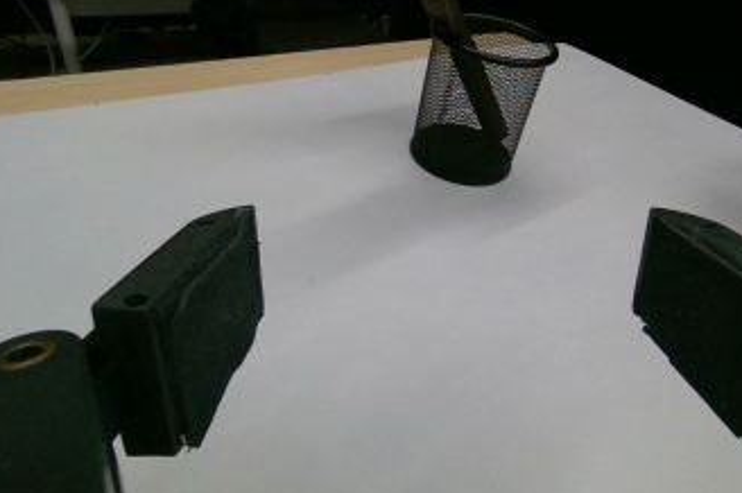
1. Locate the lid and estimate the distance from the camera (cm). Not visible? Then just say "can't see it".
can't see it
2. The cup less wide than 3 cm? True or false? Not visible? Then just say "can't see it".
False
